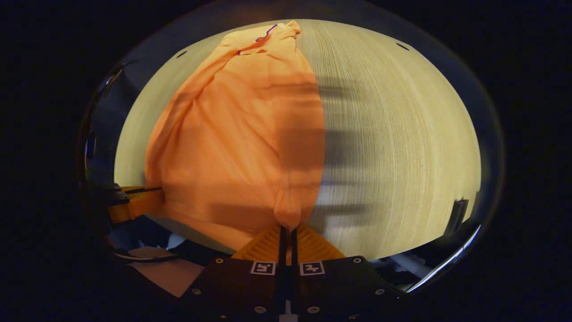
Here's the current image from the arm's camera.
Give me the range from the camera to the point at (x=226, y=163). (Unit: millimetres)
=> Close to 164 mm.
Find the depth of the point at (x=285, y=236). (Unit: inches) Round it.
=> About 5 in.
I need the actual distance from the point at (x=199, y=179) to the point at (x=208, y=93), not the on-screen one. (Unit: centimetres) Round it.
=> Around 15 cm.
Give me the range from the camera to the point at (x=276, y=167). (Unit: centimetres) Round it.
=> Approximately 16 cm.
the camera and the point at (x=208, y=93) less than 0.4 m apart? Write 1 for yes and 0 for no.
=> 1
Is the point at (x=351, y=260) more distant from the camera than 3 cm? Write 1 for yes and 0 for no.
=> 1
